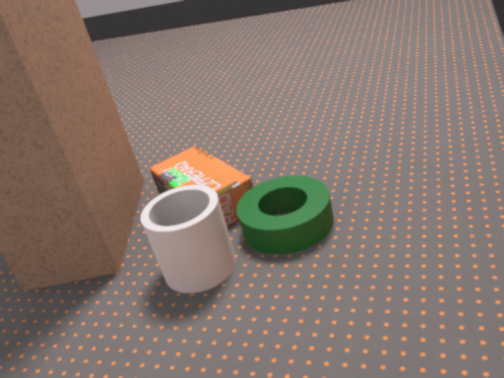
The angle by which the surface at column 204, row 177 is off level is 0 degrees.
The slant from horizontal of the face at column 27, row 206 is 90 degrees.
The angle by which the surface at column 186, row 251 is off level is 89 degrees.
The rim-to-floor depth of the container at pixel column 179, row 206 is 4.3 centimetres.
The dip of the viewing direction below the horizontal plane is 31 degrees.
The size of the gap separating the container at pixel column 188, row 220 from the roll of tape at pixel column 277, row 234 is 1.1 centimetres.
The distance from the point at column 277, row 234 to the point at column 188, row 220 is 5.8 centimetres.
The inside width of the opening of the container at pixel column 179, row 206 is 3.6 centimetres.
